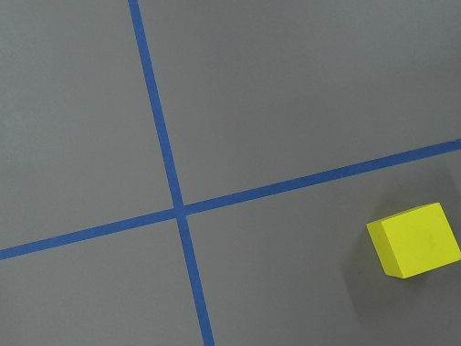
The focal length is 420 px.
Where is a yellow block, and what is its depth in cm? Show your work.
Position in the image: (415, 242)
Opposite edges: (378, 253), (451, 229)
Size in the image = sqrt((451 - 378)^2 + (253 - 229)^2) = 77 px
True size ≈ 6.4 cm
Depth = focal length * true size / size in the image = 420 * 6.4 / 77 = 34.9 cm
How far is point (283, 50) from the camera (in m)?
0.424
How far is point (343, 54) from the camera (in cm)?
41.8
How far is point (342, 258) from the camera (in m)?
0.398
